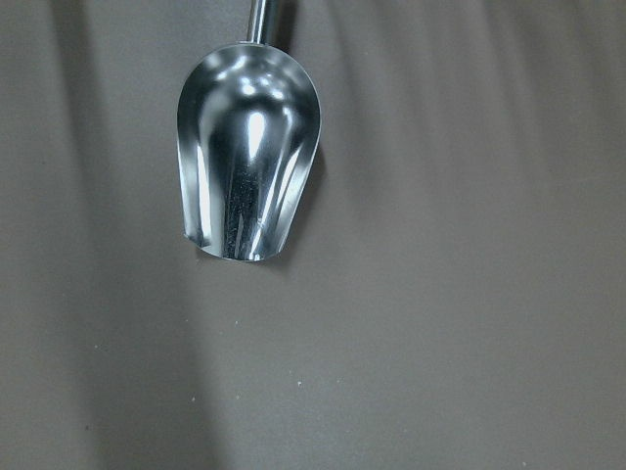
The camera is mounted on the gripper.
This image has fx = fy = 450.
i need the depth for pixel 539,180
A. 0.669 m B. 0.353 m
B

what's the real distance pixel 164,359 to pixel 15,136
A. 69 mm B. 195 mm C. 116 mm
B

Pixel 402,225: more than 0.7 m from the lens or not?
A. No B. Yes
A

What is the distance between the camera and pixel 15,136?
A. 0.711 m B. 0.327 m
B

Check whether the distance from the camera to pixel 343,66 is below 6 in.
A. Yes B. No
B

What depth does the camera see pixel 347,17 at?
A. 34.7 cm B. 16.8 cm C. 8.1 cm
A

